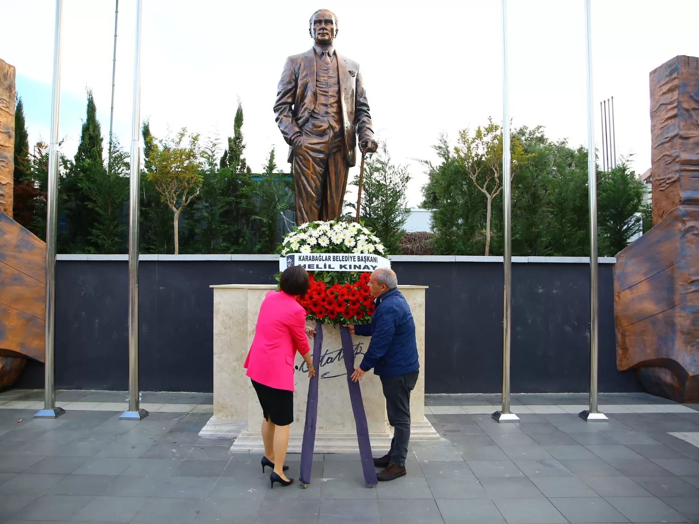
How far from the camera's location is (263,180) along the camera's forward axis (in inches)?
322

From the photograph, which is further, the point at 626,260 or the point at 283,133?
the point at 626,260

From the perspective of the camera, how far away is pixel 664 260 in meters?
6.12

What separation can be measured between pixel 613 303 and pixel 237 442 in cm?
480

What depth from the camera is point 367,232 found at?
14.5 ft

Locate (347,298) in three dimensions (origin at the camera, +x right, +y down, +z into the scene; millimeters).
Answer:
(-19, 261, 3838)

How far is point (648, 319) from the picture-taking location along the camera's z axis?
6.20 metres

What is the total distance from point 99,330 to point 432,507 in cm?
482

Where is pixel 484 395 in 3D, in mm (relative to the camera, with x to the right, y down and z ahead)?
(1606, 1591, 6385)

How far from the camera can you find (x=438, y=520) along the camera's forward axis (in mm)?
3028

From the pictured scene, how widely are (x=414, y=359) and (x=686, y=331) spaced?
397 centimetres

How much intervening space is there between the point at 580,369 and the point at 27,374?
264 inches

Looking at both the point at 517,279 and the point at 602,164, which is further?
the point at 602,164

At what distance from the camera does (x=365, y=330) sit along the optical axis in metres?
3.86

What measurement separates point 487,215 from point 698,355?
11.3ft

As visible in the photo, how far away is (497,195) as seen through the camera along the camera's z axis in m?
8.77

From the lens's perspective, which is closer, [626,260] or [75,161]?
[626,260]

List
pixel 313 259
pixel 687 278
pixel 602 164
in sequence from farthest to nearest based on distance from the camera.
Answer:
pixel 602 164
pixel 687 278
pixel 313 259

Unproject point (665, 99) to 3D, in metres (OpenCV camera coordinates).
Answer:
(3.65, -1.88, 6.23)

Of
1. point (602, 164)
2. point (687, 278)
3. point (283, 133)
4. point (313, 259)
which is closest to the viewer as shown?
point (313, 259)

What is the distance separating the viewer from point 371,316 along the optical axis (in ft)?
13.0

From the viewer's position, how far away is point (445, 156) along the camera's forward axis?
29.1 ft

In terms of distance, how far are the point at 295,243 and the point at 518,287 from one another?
3.46 m
